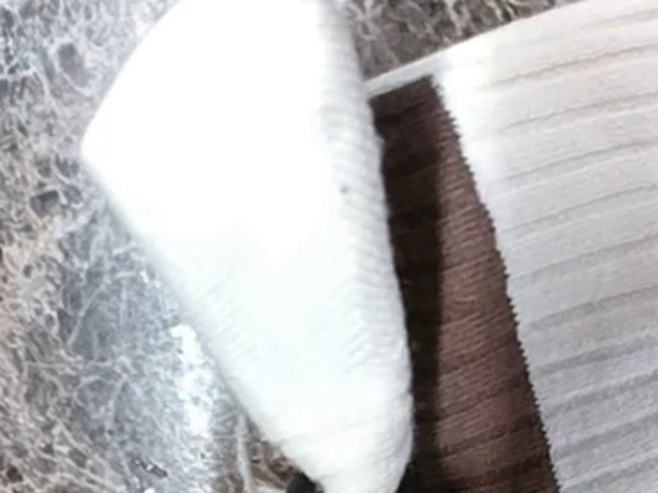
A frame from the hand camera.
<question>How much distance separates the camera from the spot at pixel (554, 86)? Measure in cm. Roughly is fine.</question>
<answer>approx. 8cm</answer>
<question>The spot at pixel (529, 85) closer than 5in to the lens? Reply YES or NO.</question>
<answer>YES</answer>
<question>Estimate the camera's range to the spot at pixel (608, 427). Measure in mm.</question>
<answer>approx. 87mm</answer>
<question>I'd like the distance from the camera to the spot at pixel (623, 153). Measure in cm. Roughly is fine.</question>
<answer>approx. 8cm</answer>
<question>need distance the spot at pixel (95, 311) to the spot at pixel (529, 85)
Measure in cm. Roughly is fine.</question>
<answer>approx. 8cm</answer>
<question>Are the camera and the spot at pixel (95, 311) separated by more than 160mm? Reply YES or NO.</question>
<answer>NO</answer>
